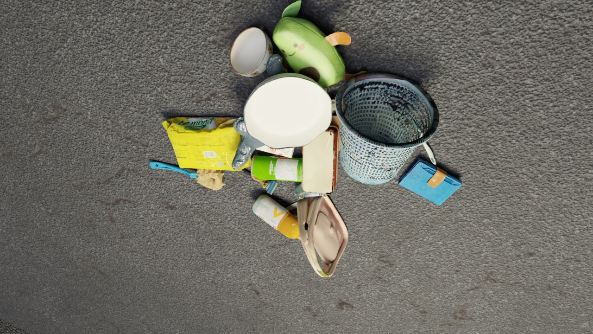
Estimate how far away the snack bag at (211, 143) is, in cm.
120.8
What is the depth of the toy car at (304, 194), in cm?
121.7
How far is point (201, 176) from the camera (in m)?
1.29
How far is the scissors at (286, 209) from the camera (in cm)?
132.4
